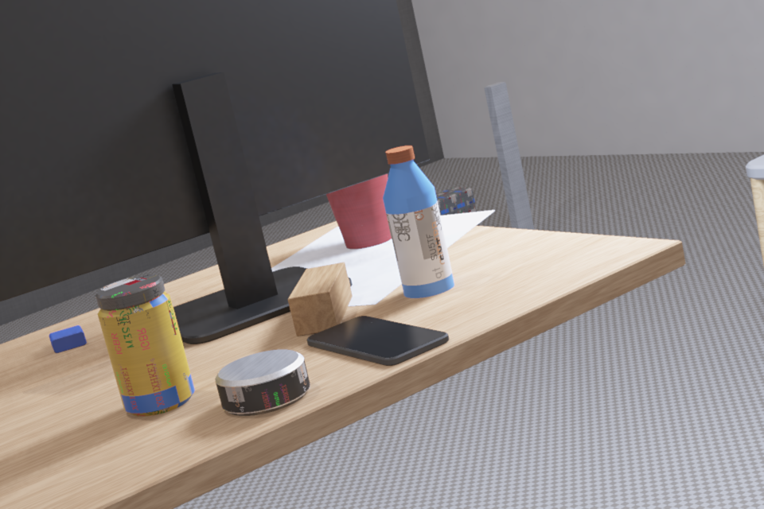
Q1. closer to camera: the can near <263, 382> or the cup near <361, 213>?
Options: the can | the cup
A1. the can

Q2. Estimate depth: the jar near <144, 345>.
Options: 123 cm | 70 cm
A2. 123 cm

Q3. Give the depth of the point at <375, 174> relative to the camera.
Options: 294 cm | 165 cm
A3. 165 cm

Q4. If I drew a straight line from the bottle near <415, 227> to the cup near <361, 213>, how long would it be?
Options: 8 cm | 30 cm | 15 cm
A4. 30 cm

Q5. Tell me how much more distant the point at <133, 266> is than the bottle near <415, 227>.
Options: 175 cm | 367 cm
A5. 367 cm

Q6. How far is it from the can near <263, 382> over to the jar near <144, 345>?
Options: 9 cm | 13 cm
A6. 13 cm

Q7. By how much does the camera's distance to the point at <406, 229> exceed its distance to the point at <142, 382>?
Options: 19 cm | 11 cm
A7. 19 cm

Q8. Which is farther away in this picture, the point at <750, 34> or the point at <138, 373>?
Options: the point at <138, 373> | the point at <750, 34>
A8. the point at <750, 34>

